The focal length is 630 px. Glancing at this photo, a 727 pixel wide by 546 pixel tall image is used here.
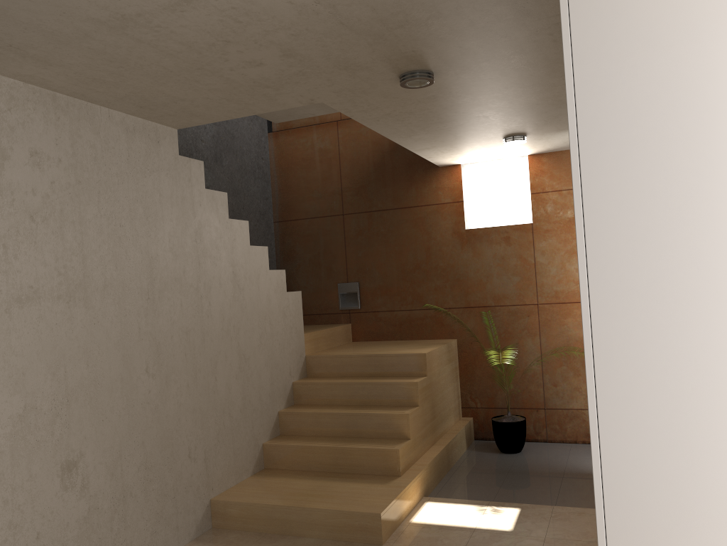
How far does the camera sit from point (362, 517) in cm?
358

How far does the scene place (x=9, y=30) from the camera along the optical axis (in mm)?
2340

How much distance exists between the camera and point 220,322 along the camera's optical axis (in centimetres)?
419

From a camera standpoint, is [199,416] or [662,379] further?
[199,416]

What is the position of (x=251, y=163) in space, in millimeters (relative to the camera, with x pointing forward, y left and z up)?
(6199, 1101, 1073)

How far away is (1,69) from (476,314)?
164 inches

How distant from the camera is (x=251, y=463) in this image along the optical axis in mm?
4423

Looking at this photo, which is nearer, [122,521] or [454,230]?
[122,521]

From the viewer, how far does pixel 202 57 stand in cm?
274

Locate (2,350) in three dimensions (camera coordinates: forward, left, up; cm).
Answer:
(271, 155, -33)

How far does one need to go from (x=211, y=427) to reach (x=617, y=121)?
3239mm

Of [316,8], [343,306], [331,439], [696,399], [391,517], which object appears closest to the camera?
[696,399]

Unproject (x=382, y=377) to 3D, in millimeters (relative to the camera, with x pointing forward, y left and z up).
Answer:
(4989, -149, -824)

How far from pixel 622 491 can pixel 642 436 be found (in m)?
0.15

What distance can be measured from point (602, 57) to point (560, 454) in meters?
4.21

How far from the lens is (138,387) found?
136 inches

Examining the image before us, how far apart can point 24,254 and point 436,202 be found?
12.4 feet

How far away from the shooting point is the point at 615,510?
1.58 meters

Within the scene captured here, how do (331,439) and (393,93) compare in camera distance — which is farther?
(331,439)

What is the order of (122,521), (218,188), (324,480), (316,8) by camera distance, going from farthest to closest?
(218,188), (324,480), (122,521), (316,8)

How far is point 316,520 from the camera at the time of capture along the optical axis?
368 centimetres

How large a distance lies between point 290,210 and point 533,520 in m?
3.85

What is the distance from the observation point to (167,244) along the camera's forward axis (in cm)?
375
